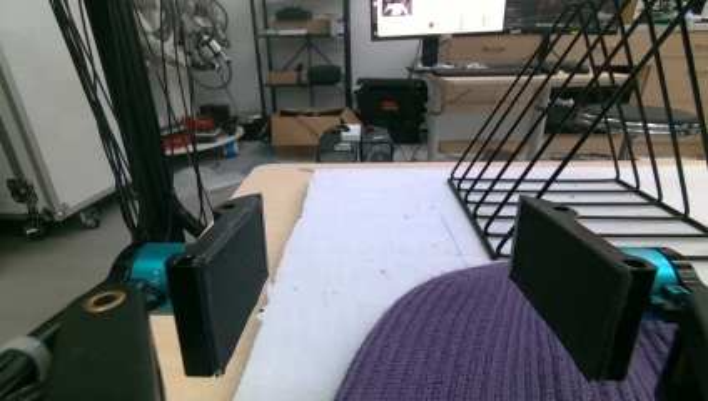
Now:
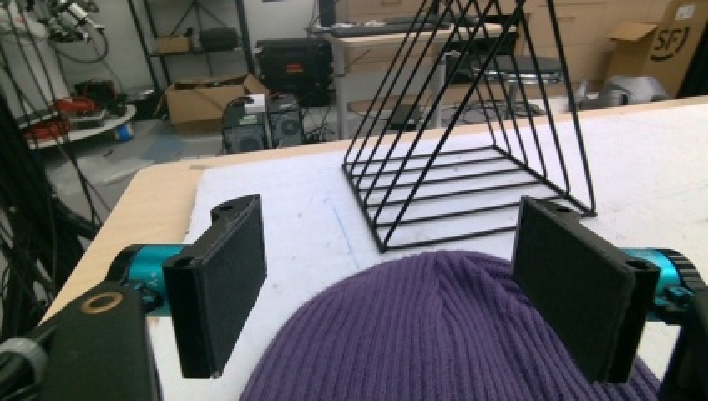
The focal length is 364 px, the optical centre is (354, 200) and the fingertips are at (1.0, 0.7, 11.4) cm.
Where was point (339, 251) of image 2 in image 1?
[447, 251]
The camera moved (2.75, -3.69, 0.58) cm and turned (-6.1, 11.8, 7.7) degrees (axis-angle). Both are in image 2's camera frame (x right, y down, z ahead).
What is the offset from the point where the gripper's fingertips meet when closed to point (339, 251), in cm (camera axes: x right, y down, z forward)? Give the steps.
In image 1: (447, 251)
Lens distortion: small
With the camera's turn undone = (447, 251) rotated by (6.1, -11.8, -7.7) degrees = (373, 203)
Disparity in y = 203 - 251 = -48 px
Pixels from centre = 203 - 200 = 3 px
Depth = (focal length * move down - pixels from centre * move ahead) / disparity = (364 * (-3.69) - 3 * 0.58) / (-48) = (-1343.16 - 1.74) / (-48) = -1344.9 / (-48) = 28.0 cm
Right of the camera = (x - centre x) * depth / focal length = (339 - 354) * 28.0 / 364 = -1.2 cm
Down from the camera = (y - centre y) * depth / focal length = (251 - 200) * 28.0 / 364 = 3.9 cm
From the fingertips = (right, down, depth) - fingertips = (-1.2, 3.9, 28.0) - (1.0, 0.7, 11.4) = (-2.2, 3.2, 16.6) cm
Is that point where the fingertips would close? no
